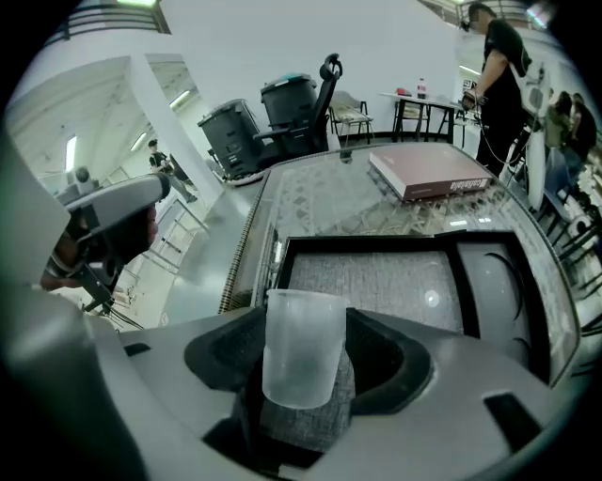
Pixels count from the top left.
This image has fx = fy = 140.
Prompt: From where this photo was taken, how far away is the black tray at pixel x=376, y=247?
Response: Maybe 150 millimeters.

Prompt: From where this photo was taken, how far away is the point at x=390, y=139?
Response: Maybe 1711 millimeters.

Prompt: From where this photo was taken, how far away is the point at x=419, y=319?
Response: Maybe 103 millimeters.

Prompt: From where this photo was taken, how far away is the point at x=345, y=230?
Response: Maybe 205 millimeters.

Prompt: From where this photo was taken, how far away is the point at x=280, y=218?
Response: Maybe 259 millimeters.

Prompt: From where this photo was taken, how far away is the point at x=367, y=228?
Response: Maybe 197 millimeters.

